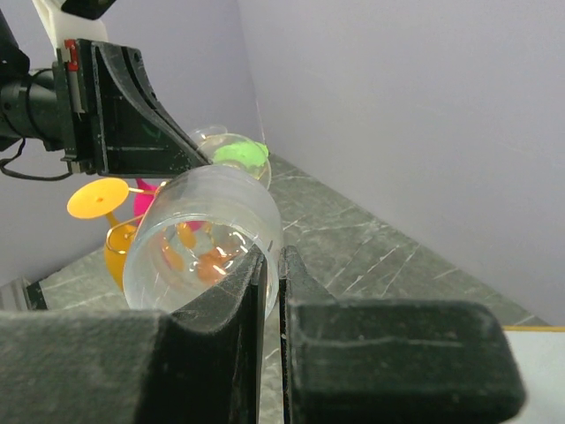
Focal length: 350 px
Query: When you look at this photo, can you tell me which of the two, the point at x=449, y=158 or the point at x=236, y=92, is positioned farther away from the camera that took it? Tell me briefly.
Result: Probably the point at x=236, y=92.
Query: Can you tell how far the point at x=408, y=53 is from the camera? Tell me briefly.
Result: The depth is 0.57 m.
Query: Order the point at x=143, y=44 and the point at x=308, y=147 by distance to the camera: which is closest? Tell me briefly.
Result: That would be the point at x=143, y=44.
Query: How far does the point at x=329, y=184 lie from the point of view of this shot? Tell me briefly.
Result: Around 0.94 m.
